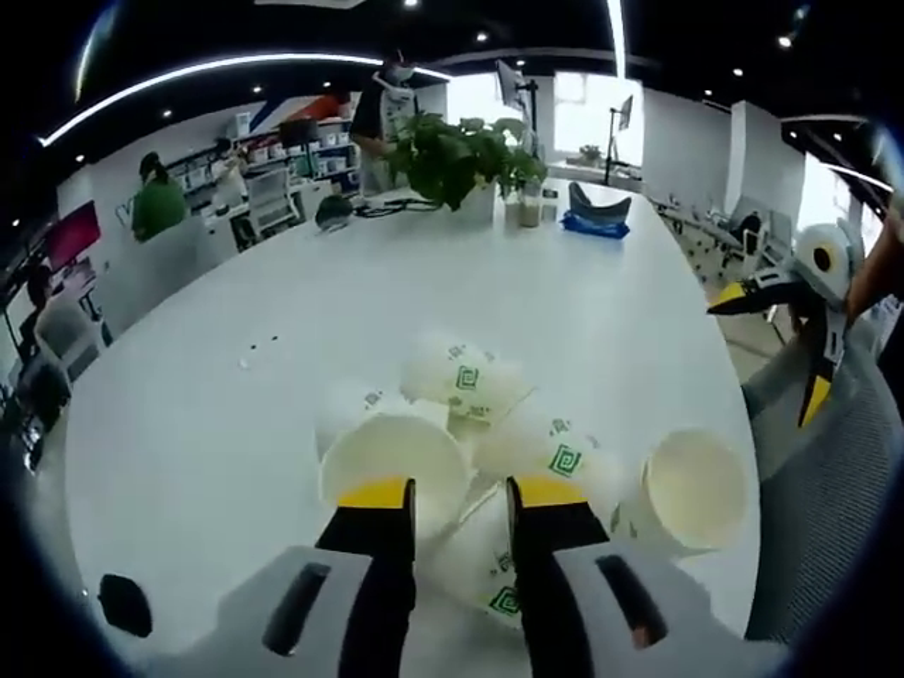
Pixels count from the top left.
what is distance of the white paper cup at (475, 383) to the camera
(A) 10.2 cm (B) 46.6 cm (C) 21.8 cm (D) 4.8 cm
(C)

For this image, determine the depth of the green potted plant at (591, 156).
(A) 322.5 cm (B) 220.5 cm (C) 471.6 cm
(A)

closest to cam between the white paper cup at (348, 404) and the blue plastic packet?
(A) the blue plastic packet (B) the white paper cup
(B)

